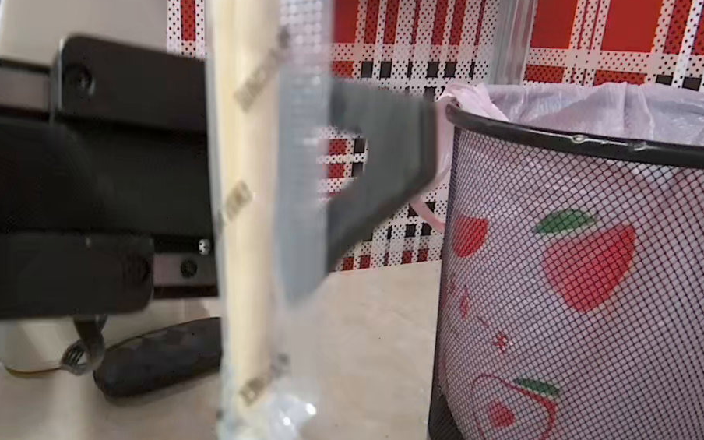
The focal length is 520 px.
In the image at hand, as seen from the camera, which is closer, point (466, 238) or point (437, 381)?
point (466, 238)

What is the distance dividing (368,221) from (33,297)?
0.270 ft

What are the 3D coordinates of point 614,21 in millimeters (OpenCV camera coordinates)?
(318, -230, 764)

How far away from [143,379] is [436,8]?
0.63 metres

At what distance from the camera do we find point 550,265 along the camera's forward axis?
331 mm

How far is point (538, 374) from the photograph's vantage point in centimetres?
35.1

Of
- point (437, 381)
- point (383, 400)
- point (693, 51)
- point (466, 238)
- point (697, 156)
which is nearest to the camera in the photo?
point (697, 156)

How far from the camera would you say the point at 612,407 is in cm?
34.0

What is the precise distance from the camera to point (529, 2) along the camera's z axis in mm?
856

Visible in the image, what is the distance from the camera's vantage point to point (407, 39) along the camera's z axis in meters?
0.81

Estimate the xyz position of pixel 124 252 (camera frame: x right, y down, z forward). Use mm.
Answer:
(-62, 8, 132)

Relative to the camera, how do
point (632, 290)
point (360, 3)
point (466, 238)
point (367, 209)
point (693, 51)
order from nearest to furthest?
point (367, 209), point (632, 290), point (466, 238), point (693, 51), point (360, 3)

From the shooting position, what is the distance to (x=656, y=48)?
2.370 ft

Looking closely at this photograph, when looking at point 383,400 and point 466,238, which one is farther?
point 383,400

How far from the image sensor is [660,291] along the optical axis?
12.33 inches

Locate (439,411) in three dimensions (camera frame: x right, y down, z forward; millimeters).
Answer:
(68, 147, 441)

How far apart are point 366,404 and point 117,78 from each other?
444 millimetres

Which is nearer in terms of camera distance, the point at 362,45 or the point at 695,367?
the point at 695,367

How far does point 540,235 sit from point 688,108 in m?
0.22

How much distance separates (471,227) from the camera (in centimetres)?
37.3

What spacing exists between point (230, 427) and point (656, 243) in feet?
0.95

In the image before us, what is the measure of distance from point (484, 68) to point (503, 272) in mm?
599

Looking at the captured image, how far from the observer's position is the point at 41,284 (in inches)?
4.56
